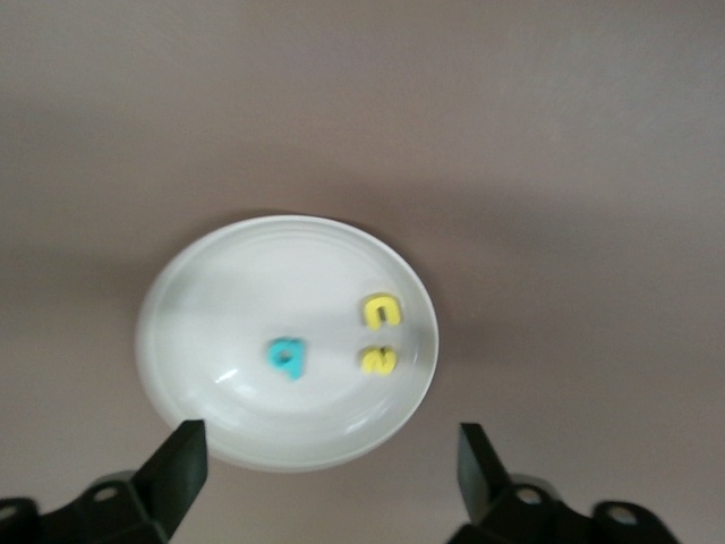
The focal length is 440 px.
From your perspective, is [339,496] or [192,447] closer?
[192,447]

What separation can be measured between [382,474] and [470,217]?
23.3 cm

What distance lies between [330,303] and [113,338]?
156 mm

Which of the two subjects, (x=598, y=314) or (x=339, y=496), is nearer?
(x=598, y=314)

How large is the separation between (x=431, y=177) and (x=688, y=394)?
0.992 ft

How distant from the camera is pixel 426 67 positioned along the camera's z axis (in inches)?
10.33

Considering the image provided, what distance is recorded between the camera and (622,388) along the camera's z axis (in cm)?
36.5

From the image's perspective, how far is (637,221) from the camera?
1.021ft

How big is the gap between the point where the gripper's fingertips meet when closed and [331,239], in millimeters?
149

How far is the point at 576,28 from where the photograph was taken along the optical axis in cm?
26.1

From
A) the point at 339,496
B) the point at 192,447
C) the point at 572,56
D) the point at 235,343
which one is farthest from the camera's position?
the point at 339,496

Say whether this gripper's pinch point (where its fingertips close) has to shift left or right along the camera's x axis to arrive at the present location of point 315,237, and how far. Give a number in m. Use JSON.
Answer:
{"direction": "left", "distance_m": 0.022}

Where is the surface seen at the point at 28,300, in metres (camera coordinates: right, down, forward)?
(-0.227, 0.018, 0.293)

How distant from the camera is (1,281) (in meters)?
0.287

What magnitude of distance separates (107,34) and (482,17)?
21.3cm

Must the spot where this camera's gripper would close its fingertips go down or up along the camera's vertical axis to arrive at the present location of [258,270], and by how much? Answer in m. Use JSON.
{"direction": "up", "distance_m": 0.062}

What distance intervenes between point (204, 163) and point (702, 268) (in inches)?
14.45

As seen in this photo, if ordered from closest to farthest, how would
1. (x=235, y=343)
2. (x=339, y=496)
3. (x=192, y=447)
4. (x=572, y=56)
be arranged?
(x=192, y=447), (x=572, y=56), (x=235, y=343), (x=339, y=496)

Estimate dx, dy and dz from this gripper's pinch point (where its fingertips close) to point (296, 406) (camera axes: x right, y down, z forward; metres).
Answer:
(-0.043, 0.043, 0.175)

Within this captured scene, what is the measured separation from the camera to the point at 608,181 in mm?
299

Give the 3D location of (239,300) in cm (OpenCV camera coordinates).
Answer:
(-8.7, 1.9, 30.3)

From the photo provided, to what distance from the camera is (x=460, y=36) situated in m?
0.258

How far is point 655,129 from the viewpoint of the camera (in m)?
0.288

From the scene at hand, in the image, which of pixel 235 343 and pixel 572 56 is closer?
pixel 572 56

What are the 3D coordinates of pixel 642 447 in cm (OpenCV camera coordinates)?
(25.1, 15.7, 39.2)

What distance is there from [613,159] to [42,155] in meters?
0.363

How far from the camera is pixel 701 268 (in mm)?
330
